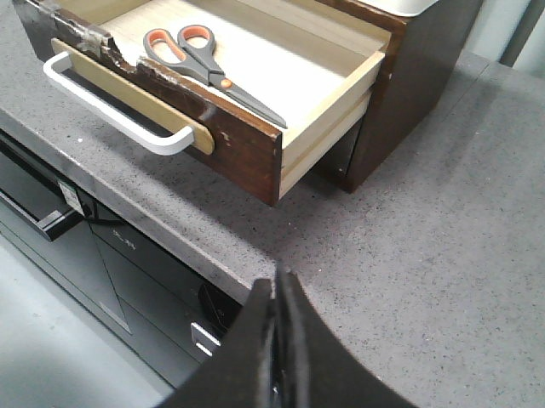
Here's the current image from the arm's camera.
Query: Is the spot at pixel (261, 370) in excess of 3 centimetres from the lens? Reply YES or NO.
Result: YES
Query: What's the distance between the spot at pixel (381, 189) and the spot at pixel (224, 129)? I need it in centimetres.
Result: Roughly 26.0 centimetres
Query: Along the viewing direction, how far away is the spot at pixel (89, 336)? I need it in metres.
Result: Roughly 1.204 metres
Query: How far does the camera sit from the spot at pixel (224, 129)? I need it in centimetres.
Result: Roughly 30.9 centimetres
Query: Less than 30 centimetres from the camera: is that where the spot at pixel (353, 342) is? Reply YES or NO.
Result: NO
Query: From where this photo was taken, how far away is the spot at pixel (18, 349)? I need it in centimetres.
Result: Roughly 116.6 centimetres
